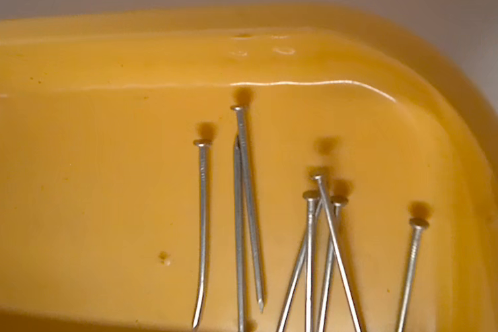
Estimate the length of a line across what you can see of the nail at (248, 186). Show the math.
True size ≈ 7.2 cm
Edge pixels: (238, 105), (264, 305)
Size in pixels = √((264 − 238)² + (305 − 105)²) = 202 px
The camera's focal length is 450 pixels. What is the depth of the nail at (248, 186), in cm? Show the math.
Depth = focal length × true size ÷ size in pixels = 450 × 7.2 ÷ 202 = 16.0 cm
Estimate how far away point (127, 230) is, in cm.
18.0
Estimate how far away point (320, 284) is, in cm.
16.6
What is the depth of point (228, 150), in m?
0.165
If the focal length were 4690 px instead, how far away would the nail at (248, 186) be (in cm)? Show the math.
Depth = focal length × true size ÷ size in pixels = 4690 × 7.2 ÷ 202 = 167.2 cm
